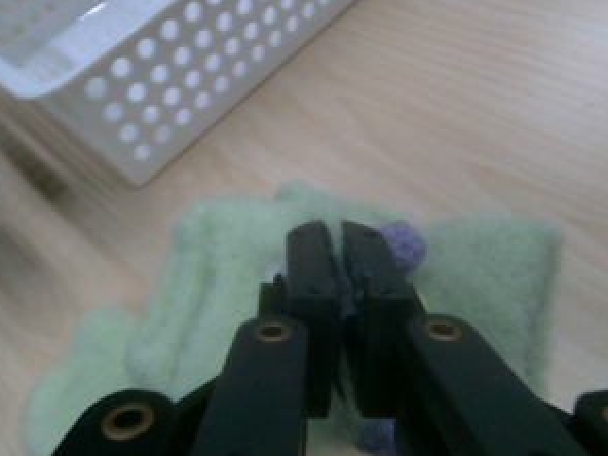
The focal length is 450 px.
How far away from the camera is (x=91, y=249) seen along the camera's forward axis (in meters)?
0.241

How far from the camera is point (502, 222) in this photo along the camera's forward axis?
191 millimetres

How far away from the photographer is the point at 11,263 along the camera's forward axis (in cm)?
24.6

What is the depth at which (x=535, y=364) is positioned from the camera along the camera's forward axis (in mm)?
169

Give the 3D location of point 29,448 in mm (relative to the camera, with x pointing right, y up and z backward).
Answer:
(-112, -90, -177)

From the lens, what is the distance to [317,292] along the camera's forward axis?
79 mm

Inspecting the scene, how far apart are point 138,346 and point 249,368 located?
14.3 cm

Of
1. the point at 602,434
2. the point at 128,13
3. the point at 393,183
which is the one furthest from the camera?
the point at 128,13

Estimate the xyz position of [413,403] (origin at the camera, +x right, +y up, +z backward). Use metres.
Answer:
(0.017, -0.027, -0.070)

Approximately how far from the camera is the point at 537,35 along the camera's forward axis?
0.853ft

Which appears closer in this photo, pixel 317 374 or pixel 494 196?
pixel 317 374

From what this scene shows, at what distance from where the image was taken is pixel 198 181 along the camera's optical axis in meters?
0.251

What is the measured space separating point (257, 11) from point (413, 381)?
23.2cm

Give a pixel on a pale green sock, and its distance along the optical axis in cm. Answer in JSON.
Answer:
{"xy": [481, 268], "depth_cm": 18.0}

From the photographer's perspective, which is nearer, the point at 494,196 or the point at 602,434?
the point at 602,434

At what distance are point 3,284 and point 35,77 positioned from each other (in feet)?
0.581

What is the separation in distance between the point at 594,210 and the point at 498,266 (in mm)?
61

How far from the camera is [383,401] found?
0.077m
